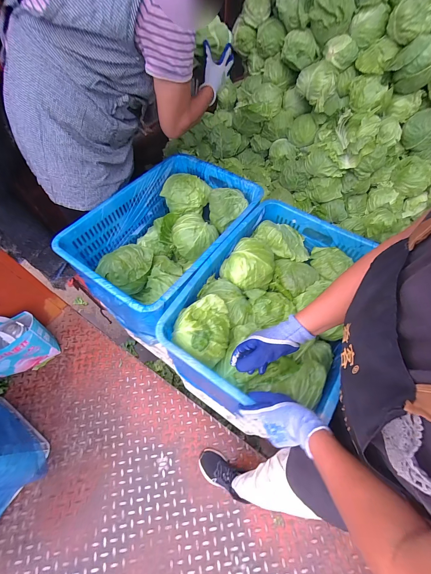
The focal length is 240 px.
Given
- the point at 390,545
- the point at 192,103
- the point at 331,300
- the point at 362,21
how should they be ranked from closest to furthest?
the point at 390,545 → the point at 331,300 → the point at 192,103 → the point at 362,21

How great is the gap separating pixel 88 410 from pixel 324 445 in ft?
3.537

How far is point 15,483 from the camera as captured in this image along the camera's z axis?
831 mm

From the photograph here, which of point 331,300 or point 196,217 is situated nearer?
point 331,300

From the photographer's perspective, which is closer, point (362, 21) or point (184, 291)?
point (184, 291)

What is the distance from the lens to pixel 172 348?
54.7 cm

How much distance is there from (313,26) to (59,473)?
2.238m

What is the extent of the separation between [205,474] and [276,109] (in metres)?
1.806

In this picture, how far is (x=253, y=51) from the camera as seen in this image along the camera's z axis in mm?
1294

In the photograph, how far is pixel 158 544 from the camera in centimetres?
87.6

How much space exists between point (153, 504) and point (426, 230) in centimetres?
122.1

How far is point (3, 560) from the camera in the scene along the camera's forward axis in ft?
2.751

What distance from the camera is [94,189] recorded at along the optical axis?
0.760 meters

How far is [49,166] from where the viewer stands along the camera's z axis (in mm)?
668

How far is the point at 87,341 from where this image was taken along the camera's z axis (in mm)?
1237

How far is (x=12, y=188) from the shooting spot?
0.719 m

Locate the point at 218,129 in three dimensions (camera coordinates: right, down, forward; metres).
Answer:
(0.019, -0.872, 1.328)

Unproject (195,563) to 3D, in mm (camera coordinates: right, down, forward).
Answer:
(-70, 984, 854)

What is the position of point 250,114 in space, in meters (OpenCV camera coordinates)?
(0.186, -0.908, 1.264)

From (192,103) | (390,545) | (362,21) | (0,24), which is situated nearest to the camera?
(390,545)

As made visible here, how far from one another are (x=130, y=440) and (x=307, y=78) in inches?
71.89

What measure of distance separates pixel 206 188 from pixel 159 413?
0.994 metres

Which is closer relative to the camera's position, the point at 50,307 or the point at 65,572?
the point at 65,572
